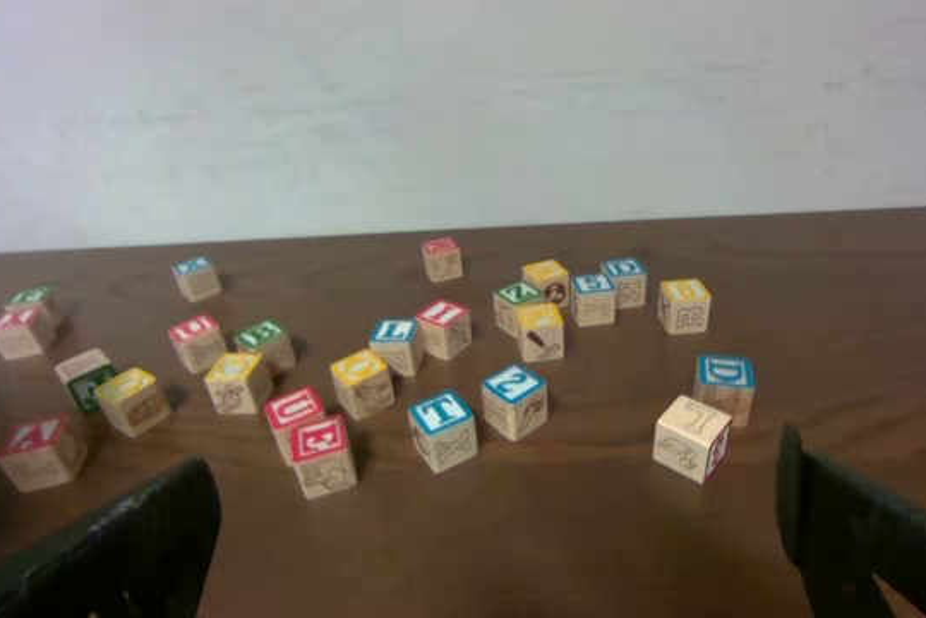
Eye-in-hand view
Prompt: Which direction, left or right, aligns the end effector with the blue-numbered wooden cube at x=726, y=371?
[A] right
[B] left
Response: [A] right

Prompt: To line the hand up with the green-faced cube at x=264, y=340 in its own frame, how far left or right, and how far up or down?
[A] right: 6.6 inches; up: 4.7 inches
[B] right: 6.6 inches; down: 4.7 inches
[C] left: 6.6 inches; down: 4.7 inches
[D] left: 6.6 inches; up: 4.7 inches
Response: [C] left: 6.6 inches; down: 4.7 inches

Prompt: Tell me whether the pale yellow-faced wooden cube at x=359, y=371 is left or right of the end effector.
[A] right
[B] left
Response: [B] left

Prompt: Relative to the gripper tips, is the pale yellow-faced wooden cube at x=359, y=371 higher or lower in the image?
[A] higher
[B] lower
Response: [A] higher

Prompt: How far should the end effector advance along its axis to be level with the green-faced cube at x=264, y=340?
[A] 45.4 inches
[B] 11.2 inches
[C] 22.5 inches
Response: [B] 11.2 inches

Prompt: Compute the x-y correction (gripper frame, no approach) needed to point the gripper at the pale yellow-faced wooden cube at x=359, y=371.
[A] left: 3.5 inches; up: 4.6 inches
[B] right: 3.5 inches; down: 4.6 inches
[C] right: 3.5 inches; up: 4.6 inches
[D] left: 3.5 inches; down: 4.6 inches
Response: [D] left: 3.5 inches; down: 4.6 inches

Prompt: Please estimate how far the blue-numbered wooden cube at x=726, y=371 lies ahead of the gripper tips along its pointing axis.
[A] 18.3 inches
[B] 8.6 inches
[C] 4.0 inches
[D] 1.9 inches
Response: [B] 8.6 inches

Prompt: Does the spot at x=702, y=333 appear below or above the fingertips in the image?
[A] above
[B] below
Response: [A] above

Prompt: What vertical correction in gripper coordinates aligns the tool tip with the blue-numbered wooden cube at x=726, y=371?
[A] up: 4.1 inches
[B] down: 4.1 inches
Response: [B] down: 4.1 inches

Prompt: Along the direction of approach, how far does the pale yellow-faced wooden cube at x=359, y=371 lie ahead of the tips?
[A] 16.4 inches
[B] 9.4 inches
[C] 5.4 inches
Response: [B] 9.4 inches

